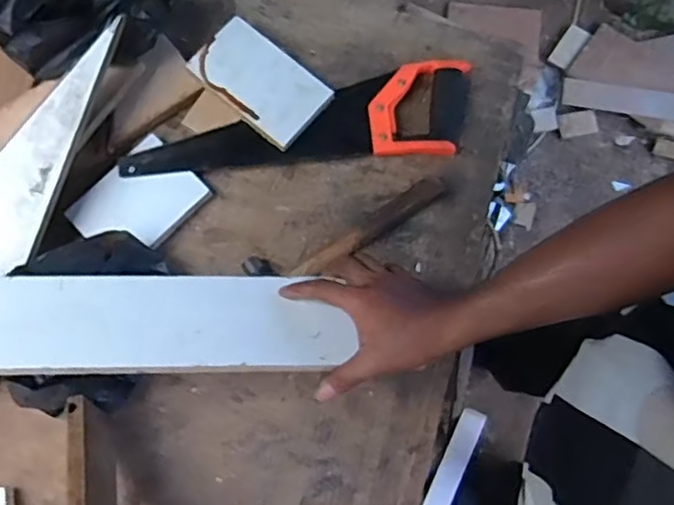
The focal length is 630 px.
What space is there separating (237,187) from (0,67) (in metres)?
0.350

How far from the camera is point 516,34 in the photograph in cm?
163.5

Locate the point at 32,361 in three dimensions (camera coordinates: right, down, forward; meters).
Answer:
(-0.271, 0.097, 0.556)

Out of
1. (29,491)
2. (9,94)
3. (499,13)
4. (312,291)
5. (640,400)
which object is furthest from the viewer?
(499,13)

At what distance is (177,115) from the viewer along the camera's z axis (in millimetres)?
779

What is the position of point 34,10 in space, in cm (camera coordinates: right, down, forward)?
(-33.5, -26.8, 69.1)

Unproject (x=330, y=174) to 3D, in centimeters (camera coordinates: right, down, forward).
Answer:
(-0.9, -9.6, 77.2)

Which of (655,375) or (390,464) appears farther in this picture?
(390,464)

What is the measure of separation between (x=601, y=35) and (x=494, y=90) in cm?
100.7

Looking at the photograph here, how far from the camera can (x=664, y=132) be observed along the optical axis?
5.187 ft

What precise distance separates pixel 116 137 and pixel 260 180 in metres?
0.180

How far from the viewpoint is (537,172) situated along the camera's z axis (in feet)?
5.258

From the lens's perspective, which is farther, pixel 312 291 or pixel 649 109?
pixel 649 109

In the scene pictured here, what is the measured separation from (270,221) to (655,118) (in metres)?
1.239

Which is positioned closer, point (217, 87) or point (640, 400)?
point (640, 400)

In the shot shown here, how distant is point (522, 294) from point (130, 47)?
0.532 m

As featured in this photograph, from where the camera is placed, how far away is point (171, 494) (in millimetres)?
685

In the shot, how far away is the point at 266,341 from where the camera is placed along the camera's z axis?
23.14 inches

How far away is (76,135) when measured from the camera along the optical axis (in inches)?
27.73

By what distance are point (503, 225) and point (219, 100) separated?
99.8 cm

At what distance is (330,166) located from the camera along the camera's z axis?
2.535 ft

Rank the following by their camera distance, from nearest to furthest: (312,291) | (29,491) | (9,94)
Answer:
1. (312,291)
2. (29,491)
3. (9,94)

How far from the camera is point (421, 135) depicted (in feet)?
2.512
